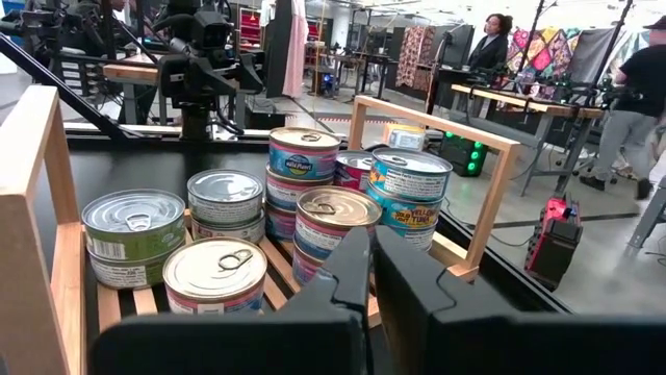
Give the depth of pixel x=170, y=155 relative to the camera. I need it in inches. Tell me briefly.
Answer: From the lens, pixel x=170, y=155 is about 27.9 in away.
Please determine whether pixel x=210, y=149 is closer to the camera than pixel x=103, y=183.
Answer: No
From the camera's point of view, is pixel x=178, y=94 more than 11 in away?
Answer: Yes
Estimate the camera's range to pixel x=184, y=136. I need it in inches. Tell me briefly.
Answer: The depth of pixel x=184, y=136 is 29.6 in.
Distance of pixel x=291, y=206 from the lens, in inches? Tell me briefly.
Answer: In camera coordinates, pixel x=291, y=206 has a depth of 15.8 in.
